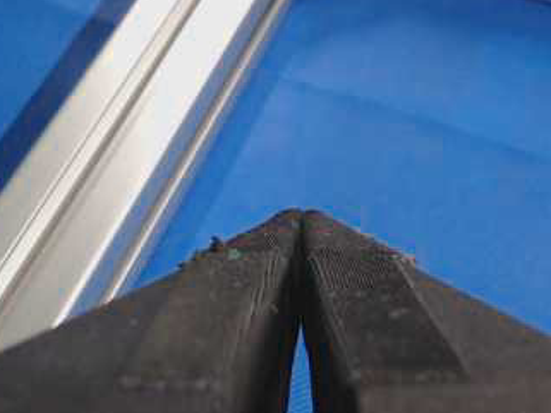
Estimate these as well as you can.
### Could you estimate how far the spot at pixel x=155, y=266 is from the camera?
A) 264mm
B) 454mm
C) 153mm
A) 264mm

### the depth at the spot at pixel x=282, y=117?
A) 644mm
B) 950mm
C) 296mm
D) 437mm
C) 296mm

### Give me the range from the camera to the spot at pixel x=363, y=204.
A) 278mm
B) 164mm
A) 278mm

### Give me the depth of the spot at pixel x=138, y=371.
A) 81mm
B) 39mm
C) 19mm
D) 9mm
A) 81mm

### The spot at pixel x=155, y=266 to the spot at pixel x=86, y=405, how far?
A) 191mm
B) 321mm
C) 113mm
A) 191mm

